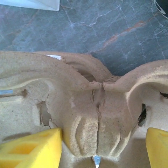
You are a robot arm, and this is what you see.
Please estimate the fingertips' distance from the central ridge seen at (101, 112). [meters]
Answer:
0.025
